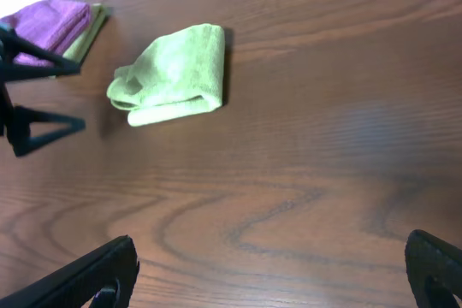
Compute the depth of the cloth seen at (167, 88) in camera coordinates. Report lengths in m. Approximately 0.346 m.
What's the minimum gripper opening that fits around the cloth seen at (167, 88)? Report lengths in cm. About 15.1 cm.
